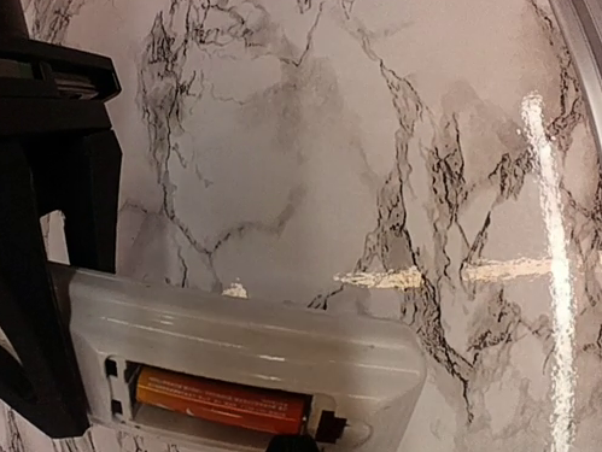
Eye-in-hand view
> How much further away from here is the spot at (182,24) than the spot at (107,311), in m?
0.129 m.
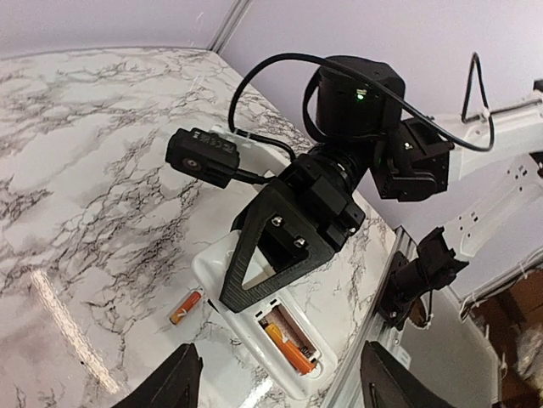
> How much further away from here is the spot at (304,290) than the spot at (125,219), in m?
0.088 m.
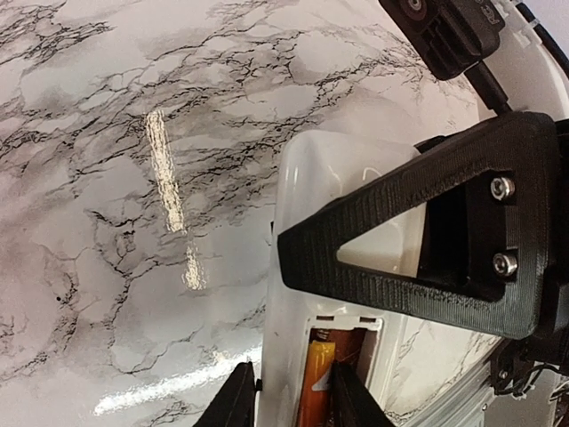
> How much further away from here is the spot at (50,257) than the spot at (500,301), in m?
0.070 m.
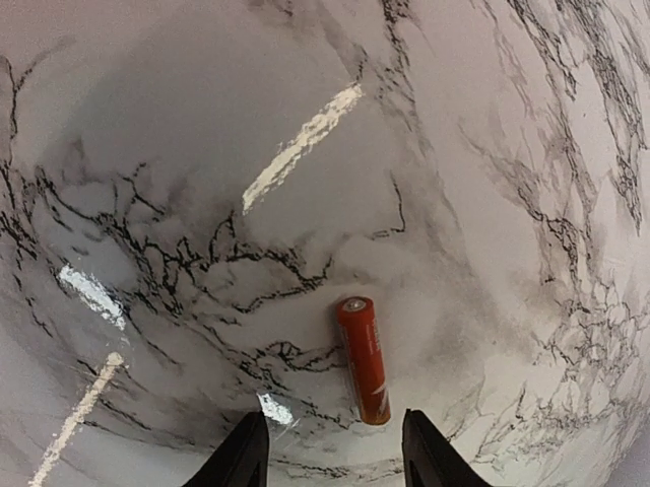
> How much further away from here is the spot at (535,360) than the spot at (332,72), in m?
0.061 m.
